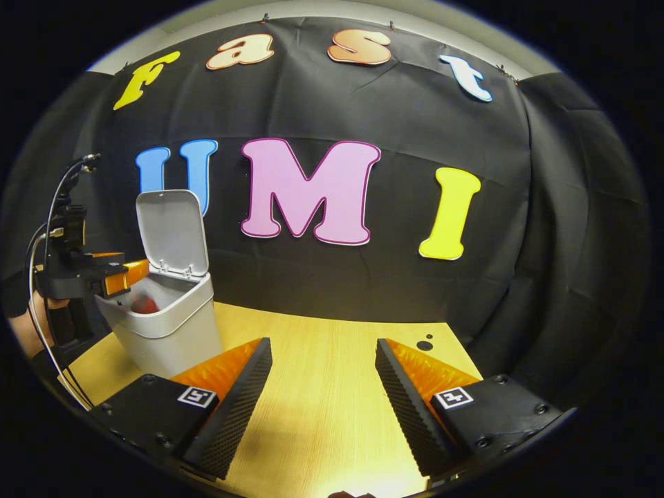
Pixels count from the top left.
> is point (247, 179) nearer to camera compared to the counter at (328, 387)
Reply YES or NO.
NO
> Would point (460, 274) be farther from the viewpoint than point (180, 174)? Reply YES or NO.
YES
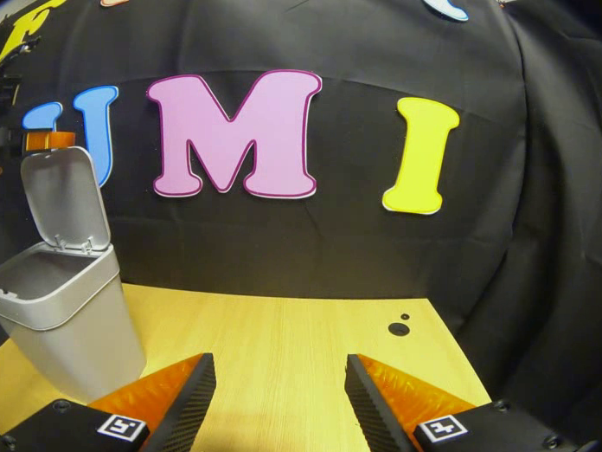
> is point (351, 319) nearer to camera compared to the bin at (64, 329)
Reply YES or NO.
NO
